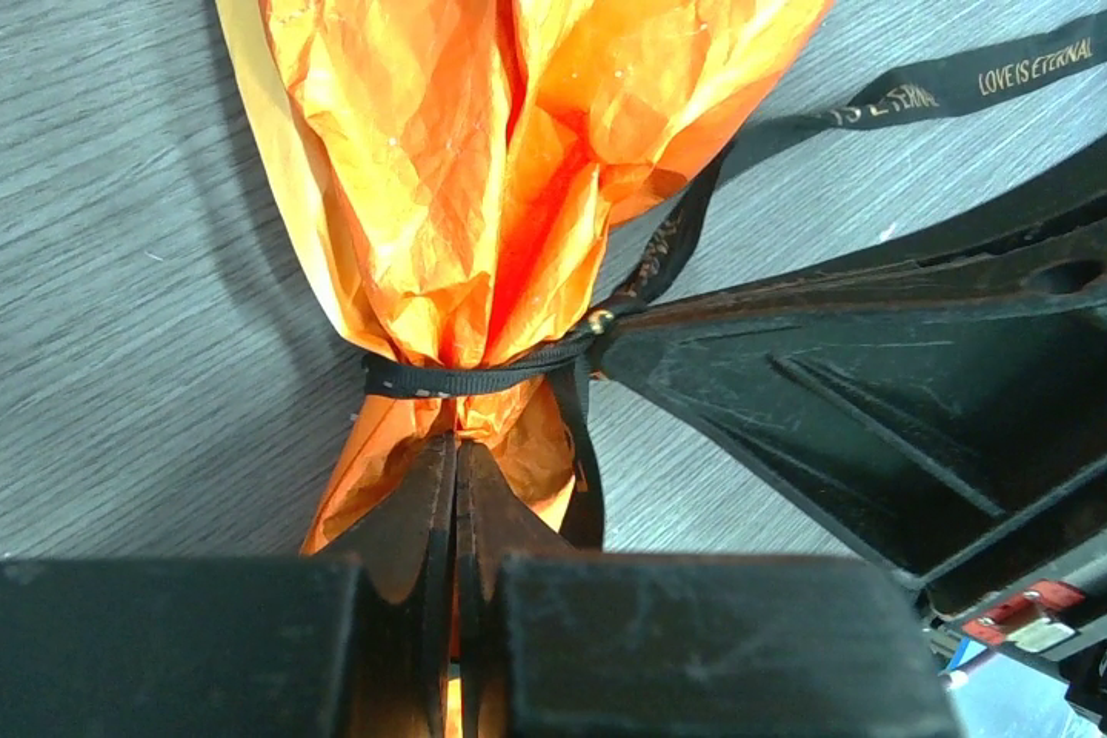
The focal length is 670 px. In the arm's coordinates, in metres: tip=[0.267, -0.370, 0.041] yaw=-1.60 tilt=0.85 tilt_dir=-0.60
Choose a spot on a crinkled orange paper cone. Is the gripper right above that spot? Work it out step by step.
Crinkled orange paper cone: pixel (475, 129)
Spot straight below the gripper: (399, 426)
Error right in the image ≈ -0.004 m
Error up in the image ≈ 0.066 m
Image right, in the arm's axes = (cos(yaw), sin(yaw)) = (cos(-1.60), sin(-1.60)) = (-0.029, -1.000)
Image up, in the arm's axes = (-sin(yaw), cos(yaw)) = (1.000, -0.029)
Move = error right × image right + error up × image up = -0.004 × (-0.029, -1.000) + 0.066 × (1.000, -0.029) = (0.066, 0.002) m
New position = tip + move = (0.267, -0.370) + (0.066, 0.002) = (0.333, -0.368) m
Length of the move = √(0.066² + 0.002²) = 0.066 m
Lined up (within 0.02 m)? 0.066 ≥ 0.02, so no
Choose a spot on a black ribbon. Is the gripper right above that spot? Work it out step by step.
Black ribbon: pixel (946, 88)
Spot straight below the gripper: (399, 426)
Error right in the image ≈ 0.251 m
Error up in the image ≈ 0.111 m
Image right, in the arm's axes = (cos(yaw), sin(yaw)) = (cos(-1.60), sin(-1.60)) = (-0.029, -1.000)
Image up, in the arm's axes = (-sin(yaw), cos(yaw)) = (1.000, -0.029)
Move = error right × image right + error up × image up = 0.251 × (-0.029, -1.000) + 0.111 × (1.000, -0.029) = (0.104, -0.254) m
New position = tip + move = (0.267, -0.370) + (0.104, -0.254) = (0.371, -0.624) m
Length of the move = √(0.104² + (-0.254)²) = 0.274 m
Lined up (within 0.02 m)? 0.274 ≥ 0.02, so no
